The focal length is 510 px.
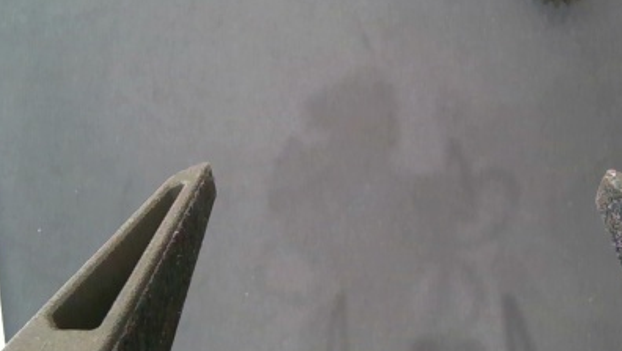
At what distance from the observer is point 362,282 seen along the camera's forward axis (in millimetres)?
319

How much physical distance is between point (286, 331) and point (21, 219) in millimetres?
208

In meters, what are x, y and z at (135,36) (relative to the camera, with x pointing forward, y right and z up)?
(0.400, -0.129, 0.103)

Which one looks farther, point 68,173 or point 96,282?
point 68,173

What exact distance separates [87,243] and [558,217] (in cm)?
31.3

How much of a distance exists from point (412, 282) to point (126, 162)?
8.49 inches

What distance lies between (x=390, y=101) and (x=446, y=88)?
0.128 ft

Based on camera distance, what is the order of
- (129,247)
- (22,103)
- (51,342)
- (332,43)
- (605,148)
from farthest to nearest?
(22,103), (332,43), (605,148), (129,247), (51,342)

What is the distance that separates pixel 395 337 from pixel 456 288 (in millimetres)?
48

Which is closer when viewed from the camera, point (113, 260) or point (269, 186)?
point (113, 260)

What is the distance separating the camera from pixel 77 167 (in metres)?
0.38

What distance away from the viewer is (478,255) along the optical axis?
1.009ft

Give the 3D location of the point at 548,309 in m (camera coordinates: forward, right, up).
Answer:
(0.291, 0.144, -0.081)

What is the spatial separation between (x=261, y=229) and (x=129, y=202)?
3.69 inches

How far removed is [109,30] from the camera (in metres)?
0.41

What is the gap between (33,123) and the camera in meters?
0.40

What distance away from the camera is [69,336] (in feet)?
0.26

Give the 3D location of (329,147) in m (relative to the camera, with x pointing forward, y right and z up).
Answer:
(0.347, 0.013, 0.019)

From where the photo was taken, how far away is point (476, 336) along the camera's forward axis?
11.64 inches

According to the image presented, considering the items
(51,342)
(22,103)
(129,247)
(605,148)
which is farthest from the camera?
(22,103)

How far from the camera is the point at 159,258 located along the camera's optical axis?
93mm

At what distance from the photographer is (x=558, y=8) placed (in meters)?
0.34

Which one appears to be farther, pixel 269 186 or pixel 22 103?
pixel 22 103
